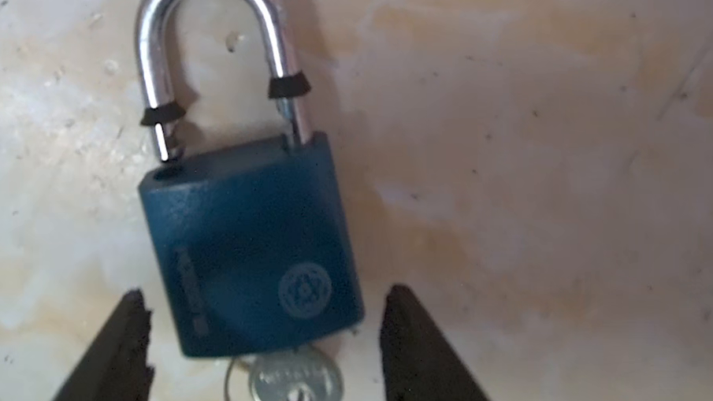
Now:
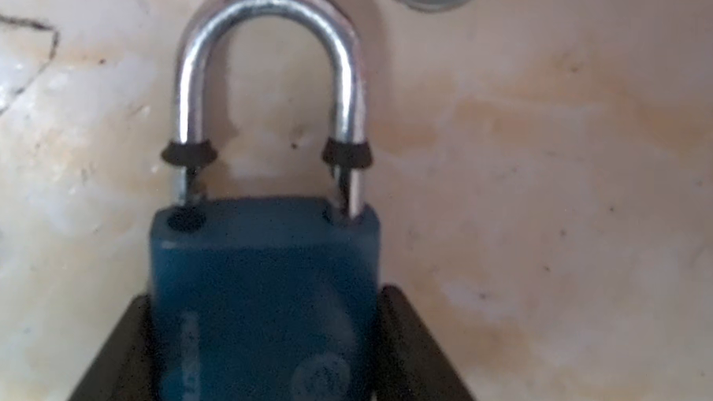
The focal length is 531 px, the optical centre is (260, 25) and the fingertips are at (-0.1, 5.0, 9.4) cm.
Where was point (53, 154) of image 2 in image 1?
[31, 57]
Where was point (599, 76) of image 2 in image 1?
out of view
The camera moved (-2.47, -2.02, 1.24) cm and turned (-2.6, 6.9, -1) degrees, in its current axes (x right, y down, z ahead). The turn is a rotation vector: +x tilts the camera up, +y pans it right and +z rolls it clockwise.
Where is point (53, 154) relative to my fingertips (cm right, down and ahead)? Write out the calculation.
In image 1: (31, 57)
Lens distortion: small
Corrected for the turn = (31, 57) rotated by (2.6, -6.9, 1) degrees = (-49, 29)
Parallax in y = 29 - 154 = -125 px
Pixels from centre = 29 - 25 = 4 px
Depth = (focal length * move down - pixels from centre * move ahead) / parallax = (531 * (-2.02) - 4 * 1.24) / (-125) = (-1072.62 - 4.96) / (-125) = -1077.58 / (-125) = 8.6 cm
Right of the camera = (x - centre x) * depth / focal length = (53 - 260) * 8.6 / 531 = -3.4 cm
Down from the camera = (y - centre y) * depth / focal length = (154 - 25) * 8.6 / 531 = 2.1 cm
Offset = (right, down, depth) - fingertips = (-3.4, 2.1, 8.6) - (-0.1, 5.0, 9.4) = (-3.3, -2.9, -0.8) cm
Would the fingertips close on that exact spot? no
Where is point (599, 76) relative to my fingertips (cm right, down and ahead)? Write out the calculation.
In image 1: out of view, so can't triangulate
Estimated depth ≈ 9.4 cm
Right of the camera = (x - centre x) * depth / focal length = (599 - 260) * 9.4 / 531 = 6.0 cm
Down from the camera = (y - centre y) * depth / focal length = (76 - 25) * 9.4 / 531 = 0.9 cm
Offset = (right, down, depth) - fingertips = (6.0, 0.9, 9.4) - (-0.1, 5.0, 9.4) = (6.1, -4.1, 0.0) cm
Would the fingertips close on that exact spot? no
